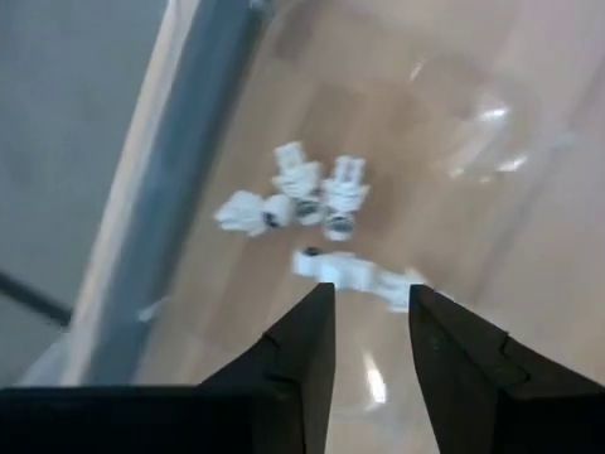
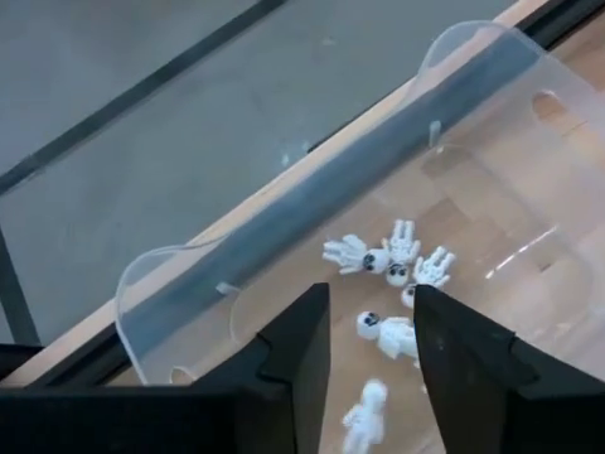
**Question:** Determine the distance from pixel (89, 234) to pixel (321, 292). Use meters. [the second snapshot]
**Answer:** It's about 1.39 m.

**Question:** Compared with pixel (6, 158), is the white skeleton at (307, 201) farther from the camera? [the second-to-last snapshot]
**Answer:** No.

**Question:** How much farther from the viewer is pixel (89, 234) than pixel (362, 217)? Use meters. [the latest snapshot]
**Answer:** Approximately 1.09 m.

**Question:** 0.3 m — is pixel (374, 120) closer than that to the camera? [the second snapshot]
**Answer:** Yes.

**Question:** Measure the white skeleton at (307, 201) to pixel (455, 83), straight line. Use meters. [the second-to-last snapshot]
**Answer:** About 0.08 m, straight-line.

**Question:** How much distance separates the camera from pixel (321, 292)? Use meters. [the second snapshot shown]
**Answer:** Roughly 0.10 m.

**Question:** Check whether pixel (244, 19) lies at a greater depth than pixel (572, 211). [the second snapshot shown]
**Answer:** Yes.

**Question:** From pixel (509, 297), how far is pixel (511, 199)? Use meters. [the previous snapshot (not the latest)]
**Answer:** Looks like 0.04 m.

